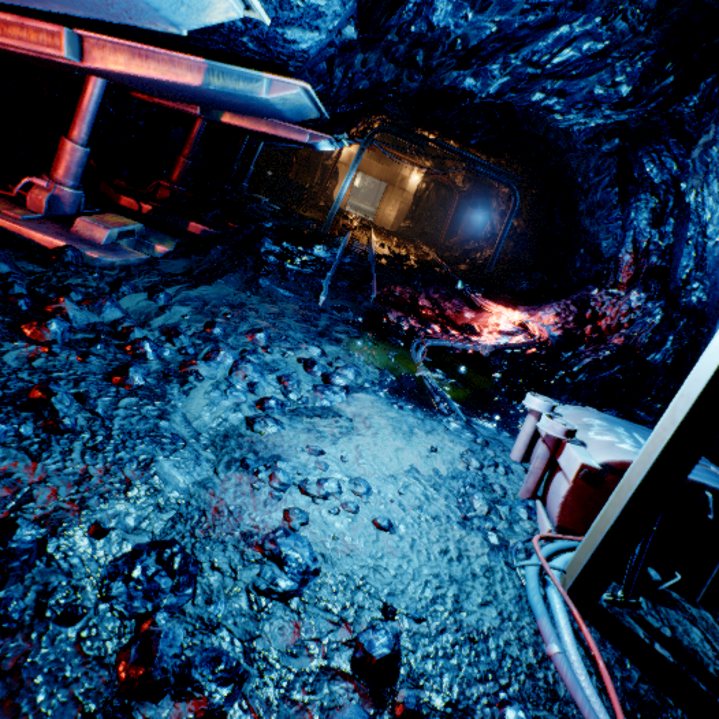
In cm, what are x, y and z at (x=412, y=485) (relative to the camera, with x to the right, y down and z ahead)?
(36, 88, 302)

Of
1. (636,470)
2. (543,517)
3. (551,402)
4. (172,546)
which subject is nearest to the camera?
(172,546)

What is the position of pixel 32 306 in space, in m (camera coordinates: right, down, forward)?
(-2.38, -0.38, 3.15)

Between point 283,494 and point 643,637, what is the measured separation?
7.37ft

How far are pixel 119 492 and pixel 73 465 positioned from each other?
25 centimetres

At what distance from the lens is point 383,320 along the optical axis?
7081mm

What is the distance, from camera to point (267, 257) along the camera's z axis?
7621mm

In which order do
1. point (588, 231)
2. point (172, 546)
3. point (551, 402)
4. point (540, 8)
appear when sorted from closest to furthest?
point (172, 546) → point (551, 402) → point (540, 8) → point (588, 231)

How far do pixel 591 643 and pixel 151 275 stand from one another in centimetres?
481

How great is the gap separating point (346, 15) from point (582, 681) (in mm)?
4617

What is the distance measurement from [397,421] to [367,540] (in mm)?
1581

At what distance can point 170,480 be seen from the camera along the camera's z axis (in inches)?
87.1

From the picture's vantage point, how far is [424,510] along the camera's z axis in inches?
111

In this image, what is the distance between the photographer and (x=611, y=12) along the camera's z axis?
14.8 ft

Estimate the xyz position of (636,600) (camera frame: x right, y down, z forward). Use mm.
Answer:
(1691, 1479, 2678)

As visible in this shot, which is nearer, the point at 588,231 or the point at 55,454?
the point at 55,454

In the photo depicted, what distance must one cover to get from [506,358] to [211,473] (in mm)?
5750

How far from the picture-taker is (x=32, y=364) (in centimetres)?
252

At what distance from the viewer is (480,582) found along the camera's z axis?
2410mm

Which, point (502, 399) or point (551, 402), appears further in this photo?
point (502, 399)

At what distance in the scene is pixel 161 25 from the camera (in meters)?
2.05

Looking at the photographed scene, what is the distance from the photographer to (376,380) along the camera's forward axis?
4785 mm

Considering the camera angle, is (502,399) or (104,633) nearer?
(104,633)
